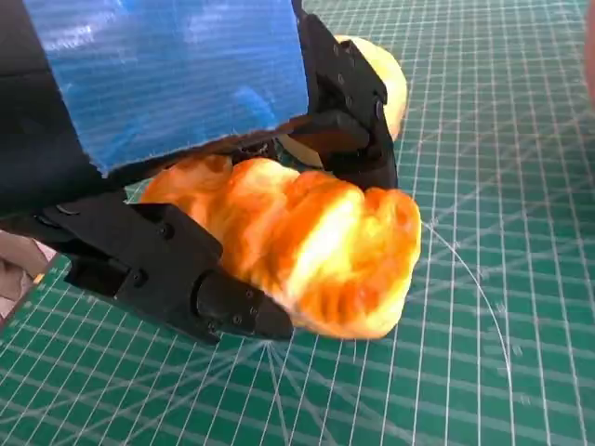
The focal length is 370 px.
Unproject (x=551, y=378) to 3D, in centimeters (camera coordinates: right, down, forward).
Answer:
(8.7, 5.2, 12.3)

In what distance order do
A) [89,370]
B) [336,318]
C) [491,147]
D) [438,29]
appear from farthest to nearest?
1. [438,29]
2. [491,147]
3. [89,370]
4. [336,318]

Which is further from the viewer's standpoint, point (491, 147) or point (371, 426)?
point (491, 147)

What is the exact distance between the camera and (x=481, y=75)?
0.231 m

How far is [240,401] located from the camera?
133 mm

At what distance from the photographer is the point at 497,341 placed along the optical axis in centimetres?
13.3

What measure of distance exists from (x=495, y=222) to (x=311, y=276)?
3.96 inches

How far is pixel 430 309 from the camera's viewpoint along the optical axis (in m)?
0.144

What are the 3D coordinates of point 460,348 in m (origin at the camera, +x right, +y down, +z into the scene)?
(0.060, 0.045, 0.133)

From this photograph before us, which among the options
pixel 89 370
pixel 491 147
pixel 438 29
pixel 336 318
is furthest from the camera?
pixel 438 29

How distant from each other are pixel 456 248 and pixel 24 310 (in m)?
0.203

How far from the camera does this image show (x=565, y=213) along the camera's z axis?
0.161 metres

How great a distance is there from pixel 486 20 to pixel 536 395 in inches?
10.51

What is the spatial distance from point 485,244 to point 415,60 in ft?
0.509

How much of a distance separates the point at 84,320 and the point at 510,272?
7.35 inches

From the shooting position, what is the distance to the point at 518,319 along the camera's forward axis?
0.136 meters

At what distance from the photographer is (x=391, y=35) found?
0.908 feet

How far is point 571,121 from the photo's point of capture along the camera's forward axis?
0.195m

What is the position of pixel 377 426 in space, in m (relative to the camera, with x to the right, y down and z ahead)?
(0.028, 0.068, 0.122)

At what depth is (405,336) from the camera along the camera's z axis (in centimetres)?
13.9

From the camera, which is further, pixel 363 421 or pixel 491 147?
pixel 491 147

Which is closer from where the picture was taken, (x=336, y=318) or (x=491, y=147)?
(x=336, y=318)

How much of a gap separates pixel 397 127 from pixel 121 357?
173 millimetres
